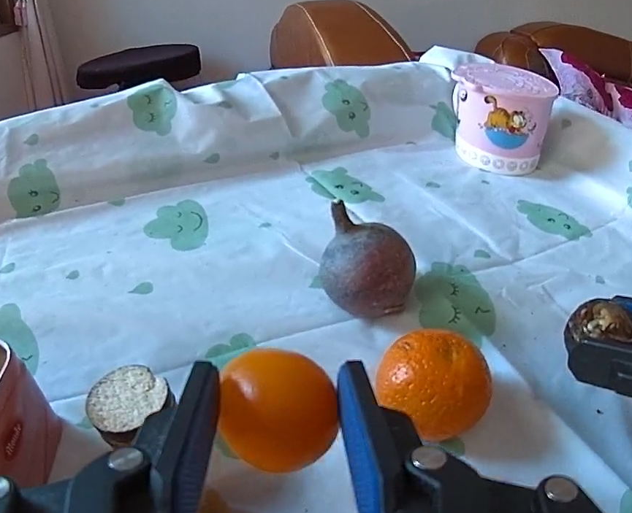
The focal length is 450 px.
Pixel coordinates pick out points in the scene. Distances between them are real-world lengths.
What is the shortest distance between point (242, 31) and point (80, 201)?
2.210m

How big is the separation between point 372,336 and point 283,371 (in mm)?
99

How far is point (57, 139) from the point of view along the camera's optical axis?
316 mm

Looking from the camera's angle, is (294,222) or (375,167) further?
(375,167)

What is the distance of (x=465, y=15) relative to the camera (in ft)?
7.445

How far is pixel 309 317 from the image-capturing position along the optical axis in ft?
0.729

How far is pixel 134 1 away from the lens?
1.959 meters

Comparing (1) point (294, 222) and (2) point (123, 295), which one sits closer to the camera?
(2) point (123, 295)

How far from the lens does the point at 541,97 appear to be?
0.333 meters

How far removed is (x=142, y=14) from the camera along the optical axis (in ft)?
6.589

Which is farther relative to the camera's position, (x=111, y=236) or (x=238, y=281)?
(x=111, y=236)

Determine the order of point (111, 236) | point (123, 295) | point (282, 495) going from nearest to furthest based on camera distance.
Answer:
point (282, 495), point (123, 295), point (111, 236)

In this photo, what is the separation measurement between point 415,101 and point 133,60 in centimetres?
177.7

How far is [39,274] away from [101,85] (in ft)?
6.033

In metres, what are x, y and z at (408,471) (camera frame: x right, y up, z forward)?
(0.018, -0.039, 0.075)

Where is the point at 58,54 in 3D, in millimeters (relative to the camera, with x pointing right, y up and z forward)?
(-1295, 1053, 1846)

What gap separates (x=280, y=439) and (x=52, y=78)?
2363mm

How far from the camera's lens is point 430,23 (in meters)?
2.281

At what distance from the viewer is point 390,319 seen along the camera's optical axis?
0.735 feet

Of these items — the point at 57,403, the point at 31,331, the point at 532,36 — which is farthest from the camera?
the point at 532,36

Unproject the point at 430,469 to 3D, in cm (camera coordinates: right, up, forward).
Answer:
(2.2, -3.9, 7.3)

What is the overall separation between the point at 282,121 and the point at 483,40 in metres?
2.499

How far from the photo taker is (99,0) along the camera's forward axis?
190.8 cm
